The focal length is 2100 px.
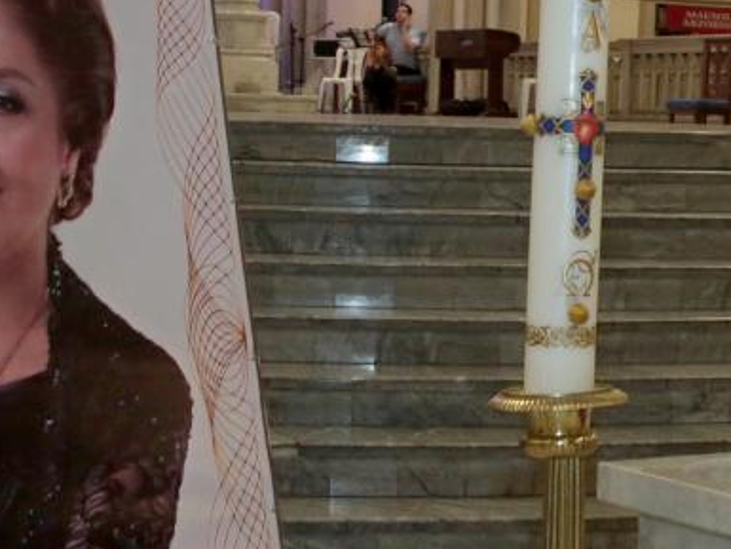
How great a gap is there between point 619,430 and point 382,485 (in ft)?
2.89

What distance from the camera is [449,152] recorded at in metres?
8.53

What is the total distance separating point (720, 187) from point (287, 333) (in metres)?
2.39

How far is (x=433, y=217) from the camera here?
7759 mm

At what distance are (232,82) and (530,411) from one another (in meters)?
8.55

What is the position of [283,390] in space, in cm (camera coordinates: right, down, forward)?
(-26, 37, 665)

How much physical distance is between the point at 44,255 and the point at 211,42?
411mm

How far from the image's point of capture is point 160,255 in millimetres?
2885

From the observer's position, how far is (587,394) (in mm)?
2878

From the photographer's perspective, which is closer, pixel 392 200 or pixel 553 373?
pixel 553 373

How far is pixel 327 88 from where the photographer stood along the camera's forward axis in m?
18.3

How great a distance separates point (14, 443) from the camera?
2.66m

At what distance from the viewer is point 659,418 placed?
6.95 m

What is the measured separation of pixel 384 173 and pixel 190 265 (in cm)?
526

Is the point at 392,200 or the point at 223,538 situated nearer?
the point at 223,538

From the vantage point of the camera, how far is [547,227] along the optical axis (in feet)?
9.30

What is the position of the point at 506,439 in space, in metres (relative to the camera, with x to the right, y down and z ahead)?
(0.44, 0.52, 6.55)

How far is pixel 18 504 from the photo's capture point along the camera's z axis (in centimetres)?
265

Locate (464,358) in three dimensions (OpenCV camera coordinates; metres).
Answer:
(0.33, 0.28, 7.06)

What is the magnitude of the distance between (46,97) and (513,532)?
3498 mm
